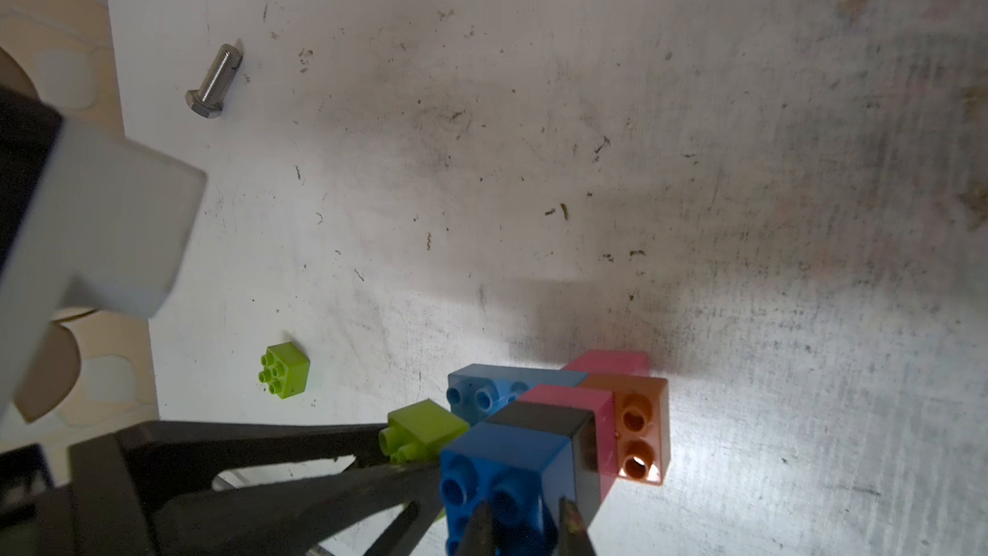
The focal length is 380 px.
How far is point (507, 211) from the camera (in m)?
0.217
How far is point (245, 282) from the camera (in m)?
0.358
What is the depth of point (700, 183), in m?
0.170
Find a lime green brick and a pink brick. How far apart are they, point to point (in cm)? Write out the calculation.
Lime green brick: at (286, 366), depth ~ 31.3 cm
Pink brick: at (597, 361), depth ~ 18.6 cm
Offset across the image ~ 23.3 cm
Depth offset = 31.3 - 18.6 = 12.7 cm
Total distance = sqrt(offset across the image**2 + depth offset**2) = sqrt(23.3**2 + 12.7**2) = 26.5 cm
